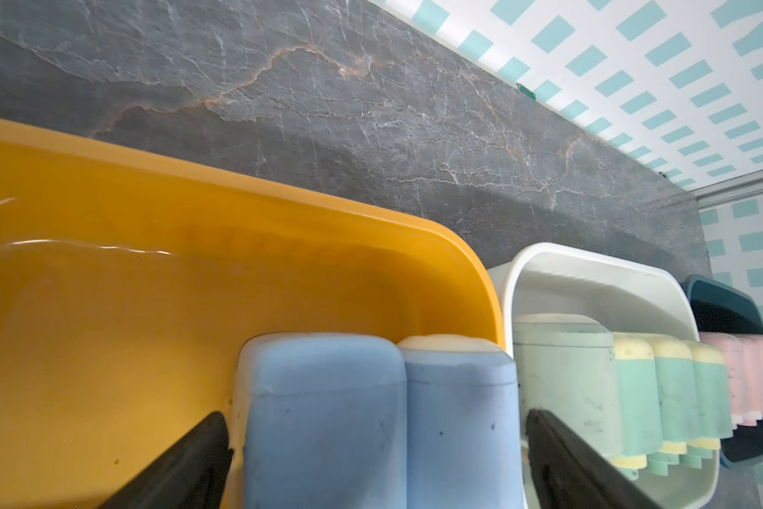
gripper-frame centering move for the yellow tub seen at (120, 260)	0.11 m left, then 0.03 m up
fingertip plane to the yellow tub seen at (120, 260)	0.06 m
